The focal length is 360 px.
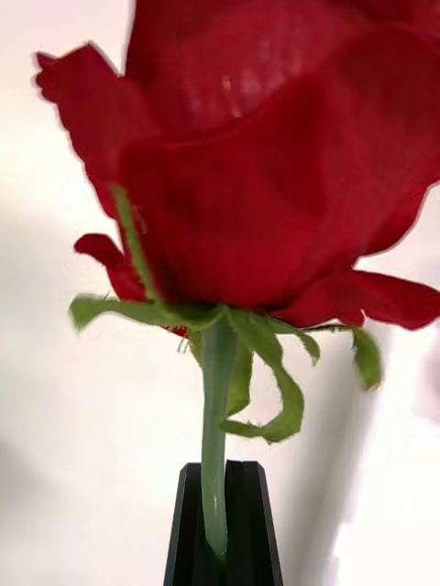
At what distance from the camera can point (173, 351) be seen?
269 millimetres

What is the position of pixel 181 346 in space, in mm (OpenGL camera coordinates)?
(-25, -39, -269)

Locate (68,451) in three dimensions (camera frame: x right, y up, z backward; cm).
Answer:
(-11.2, -12.0, -27.2)

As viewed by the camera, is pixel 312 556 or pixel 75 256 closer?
pixel 75 256

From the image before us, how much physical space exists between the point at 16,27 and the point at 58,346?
21.9 centimetres

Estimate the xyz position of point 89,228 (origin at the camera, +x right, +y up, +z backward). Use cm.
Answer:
(-8.9, 4.7, -25.5)

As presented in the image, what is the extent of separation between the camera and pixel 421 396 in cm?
28.7

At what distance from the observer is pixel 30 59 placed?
0.788 feet

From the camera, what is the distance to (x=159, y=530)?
0.284 m

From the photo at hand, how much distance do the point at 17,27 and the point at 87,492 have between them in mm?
335

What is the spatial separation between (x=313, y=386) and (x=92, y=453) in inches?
6.99

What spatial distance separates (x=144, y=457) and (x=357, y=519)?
0.181 meters

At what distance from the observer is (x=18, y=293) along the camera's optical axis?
0.842ft

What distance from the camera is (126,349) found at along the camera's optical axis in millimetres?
267

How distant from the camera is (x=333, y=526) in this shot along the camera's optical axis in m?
0.293

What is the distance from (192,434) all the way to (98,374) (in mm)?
86

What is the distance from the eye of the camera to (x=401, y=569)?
29.6cm

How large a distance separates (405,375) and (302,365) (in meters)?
0.085

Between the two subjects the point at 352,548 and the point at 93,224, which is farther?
the point at 352,548

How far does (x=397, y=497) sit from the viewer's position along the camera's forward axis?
0.961 ft
